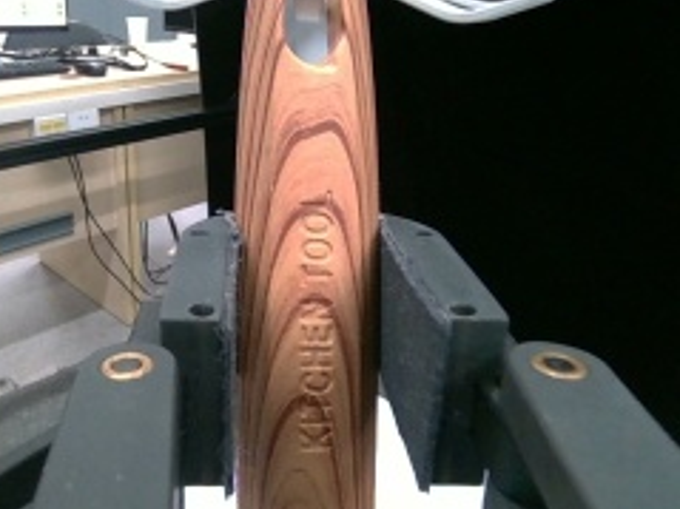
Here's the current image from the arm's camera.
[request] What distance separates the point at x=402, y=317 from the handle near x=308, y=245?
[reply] Approximately 2 cm.
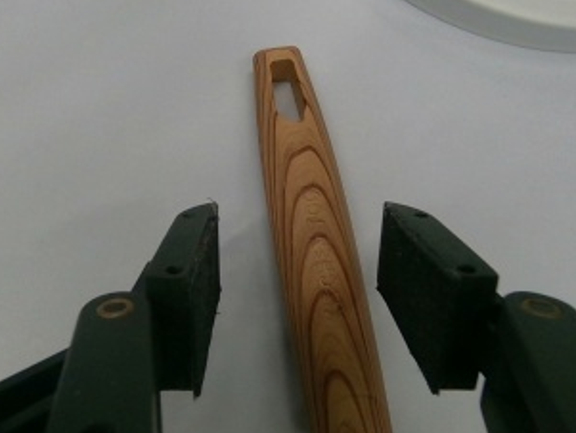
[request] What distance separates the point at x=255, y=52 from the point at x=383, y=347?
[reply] Approximately 10 cm.
